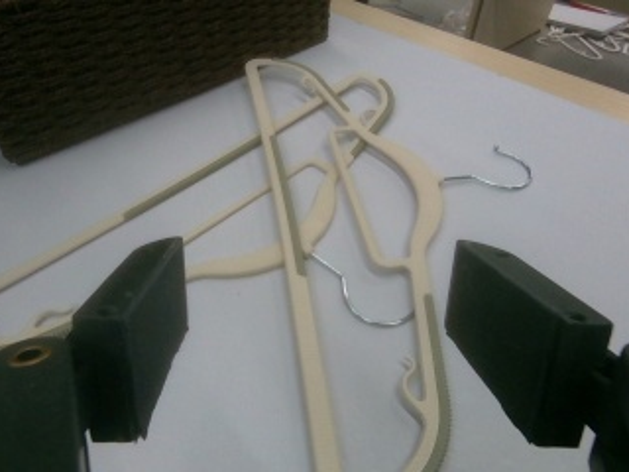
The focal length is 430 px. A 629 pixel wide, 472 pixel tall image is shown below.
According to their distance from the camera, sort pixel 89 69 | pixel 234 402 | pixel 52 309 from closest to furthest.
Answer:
pixel 234 402 < pixel 52 309 < pixel 89 69

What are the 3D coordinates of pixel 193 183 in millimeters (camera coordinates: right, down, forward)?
(-99, -43, 343)

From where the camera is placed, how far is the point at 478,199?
1.093 ft

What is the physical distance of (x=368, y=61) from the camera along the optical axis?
0.482 m

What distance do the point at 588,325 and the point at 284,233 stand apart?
240 millimetres

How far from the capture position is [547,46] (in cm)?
199.9

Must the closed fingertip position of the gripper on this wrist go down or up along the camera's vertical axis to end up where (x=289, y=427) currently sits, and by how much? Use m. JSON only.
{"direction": "down", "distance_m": 0.091}

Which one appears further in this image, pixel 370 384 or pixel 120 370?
pixel 370 384

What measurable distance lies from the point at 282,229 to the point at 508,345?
0.229 meters

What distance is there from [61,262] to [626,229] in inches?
15.55

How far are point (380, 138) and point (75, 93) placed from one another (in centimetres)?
26.8

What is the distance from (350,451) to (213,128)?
0.981 ft

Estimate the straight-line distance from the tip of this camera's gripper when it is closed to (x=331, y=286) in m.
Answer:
0.167

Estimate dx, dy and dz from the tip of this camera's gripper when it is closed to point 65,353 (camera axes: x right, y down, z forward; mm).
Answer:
(-38, 12, -49)

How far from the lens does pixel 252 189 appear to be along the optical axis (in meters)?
0.339

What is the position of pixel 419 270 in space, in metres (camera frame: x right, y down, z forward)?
(0.067, 0.022, 0.283)

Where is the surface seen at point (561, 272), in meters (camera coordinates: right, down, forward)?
(0.158, 0.023, 0.288)

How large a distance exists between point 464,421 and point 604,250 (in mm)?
164

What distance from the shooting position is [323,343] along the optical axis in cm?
25.0

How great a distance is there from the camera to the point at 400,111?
41.4 centimetres

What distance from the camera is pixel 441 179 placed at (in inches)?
13.69

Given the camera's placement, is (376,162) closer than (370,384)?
No

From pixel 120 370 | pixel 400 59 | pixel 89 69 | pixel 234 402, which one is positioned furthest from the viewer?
pixel 400 59

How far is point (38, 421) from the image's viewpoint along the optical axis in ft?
0.166

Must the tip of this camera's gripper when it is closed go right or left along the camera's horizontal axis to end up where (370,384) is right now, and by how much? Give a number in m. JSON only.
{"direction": "right", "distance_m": 0.031}

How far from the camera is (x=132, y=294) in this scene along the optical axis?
0.073 metres
